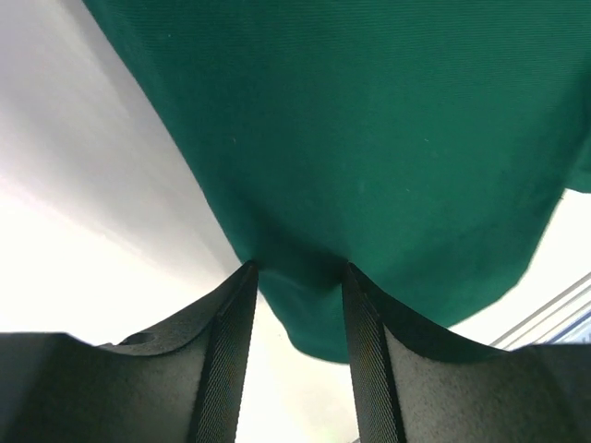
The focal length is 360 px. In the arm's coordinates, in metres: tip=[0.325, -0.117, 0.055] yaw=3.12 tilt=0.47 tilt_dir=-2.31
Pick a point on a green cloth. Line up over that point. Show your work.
Green cloth: at (403, 138)
Where the gripper would land: (288, 253)
Error right in the image ~ 0.051 m
Error up in the image ~ 0.048 m
Image right, in the arm's axes = (cos(yaw), sin(yaw)) = (cos(3.12), sin(3.12)) = (-1.000, 0.022)
Image up, in the arm's axes = (-sin(yaw), cos(yaw)) = (-0.022, -1.000)
Move = error right * image right + error up * image up = 0.051 * (-1.000, 0.022) + 0.048 * (-0.022, -1.000) = (-0.052, -0.047) m
Target = tip + move = (0.325, -0.117) + (-0.052, -0.047) = (0.273, -0.164) m
Length of the move = sqrt((-0.052)**2 + (-0.047)**2) = 0.070 m
Lined up to begin with (within 0.02 m)? 0.070 >= 0.02, so no
